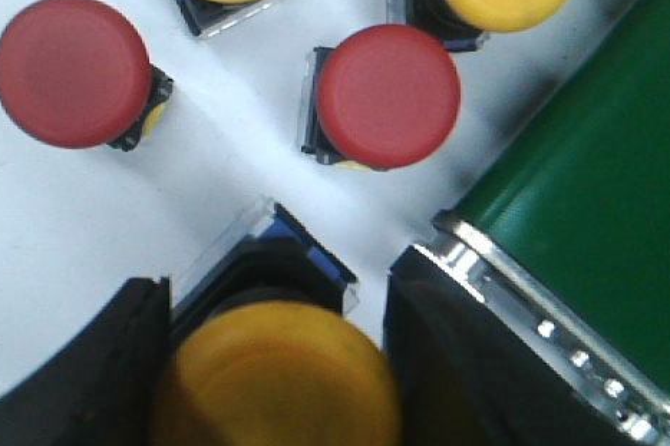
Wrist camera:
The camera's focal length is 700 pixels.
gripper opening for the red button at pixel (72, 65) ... 1.5 in
